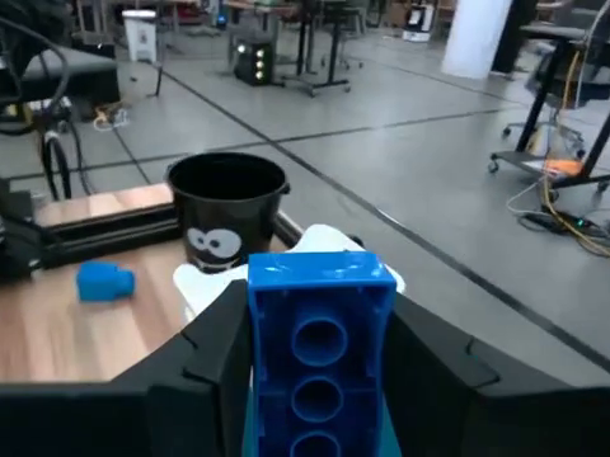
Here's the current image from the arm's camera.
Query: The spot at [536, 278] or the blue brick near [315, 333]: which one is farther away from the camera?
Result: spot at [536, 278]
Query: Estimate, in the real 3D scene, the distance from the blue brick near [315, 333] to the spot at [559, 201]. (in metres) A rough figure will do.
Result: 3.3
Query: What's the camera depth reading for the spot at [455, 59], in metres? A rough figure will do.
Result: 5.3
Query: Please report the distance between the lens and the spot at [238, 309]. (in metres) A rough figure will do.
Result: 0.1
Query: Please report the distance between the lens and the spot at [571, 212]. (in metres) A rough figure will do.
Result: 2.8
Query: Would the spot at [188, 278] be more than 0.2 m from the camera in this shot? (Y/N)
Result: Y
